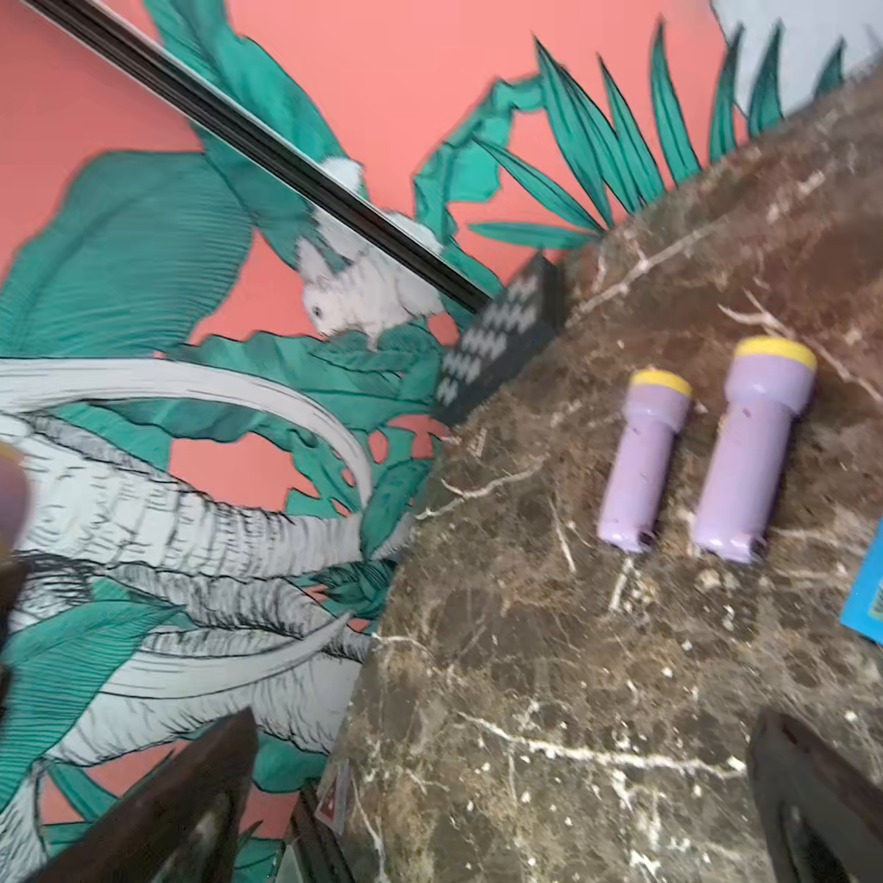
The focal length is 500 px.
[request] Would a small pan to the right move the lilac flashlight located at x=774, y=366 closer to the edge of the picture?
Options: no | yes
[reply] no
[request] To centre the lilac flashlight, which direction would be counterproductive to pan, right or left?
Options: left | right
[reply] left
